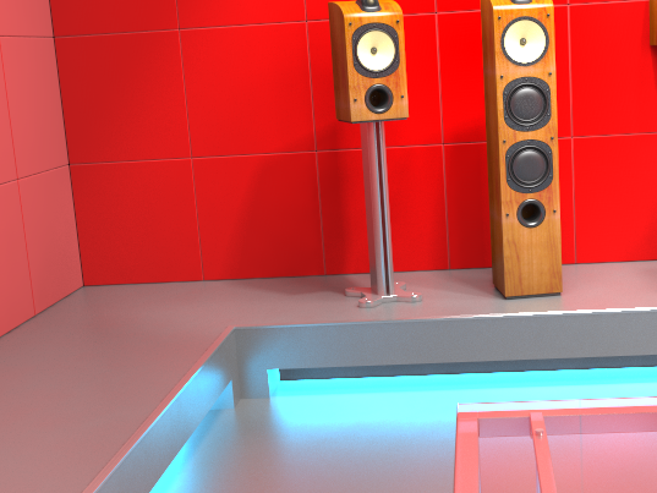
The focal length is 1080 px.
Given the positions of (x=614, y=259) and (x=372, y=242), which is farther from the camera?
(x=614, y=259)

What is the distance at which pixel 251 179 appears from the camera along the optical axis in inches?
171

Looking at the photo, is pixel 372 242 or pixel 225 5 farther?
pixel 225 5

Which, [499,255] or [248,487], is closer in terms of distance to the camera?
[248,487]

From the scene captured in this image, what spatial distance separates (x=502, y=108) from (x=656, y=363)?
1.03 meters

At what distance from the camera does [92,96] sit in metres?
4.37

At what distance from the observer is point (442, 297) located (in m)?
3.83

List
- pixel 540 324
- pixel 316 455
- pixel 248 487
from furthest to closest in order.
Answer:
1. pixel 540 324
2. pixel 316 455
3. pixel 248 487

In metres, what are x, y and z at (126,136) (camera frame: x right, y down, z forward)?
(-0.80, -0.44, 4.38)

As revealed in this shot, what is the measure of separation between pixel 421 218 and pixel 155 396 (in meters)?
1.66

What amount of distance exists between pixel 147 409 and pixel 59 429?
228 mm

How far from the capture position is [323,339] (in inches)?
142

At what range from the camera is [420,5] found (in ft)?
13.6

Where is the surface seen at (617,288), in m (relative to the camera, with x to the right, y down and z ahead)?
(1.02, 0.15, 3.78)

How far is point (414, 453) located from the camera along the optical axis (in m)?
3.05

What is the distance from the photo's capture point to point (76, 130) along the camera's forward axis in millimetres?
4400

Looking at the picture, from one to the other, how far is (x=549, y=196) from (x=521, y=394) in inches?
27.1

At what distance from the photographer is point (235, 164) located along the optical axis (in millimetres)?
4340

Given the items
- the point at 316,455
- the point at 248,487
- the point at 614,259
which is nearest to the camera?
the point at 248,487

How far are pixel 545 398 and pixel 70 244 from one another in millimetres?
2035

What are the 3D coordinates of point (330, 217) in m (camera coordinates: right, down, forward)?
(0.01, -0.12, 4.33)

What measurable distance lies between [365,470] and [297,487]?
199 millimetres

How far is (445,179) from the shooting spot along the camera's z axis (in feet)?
13.9
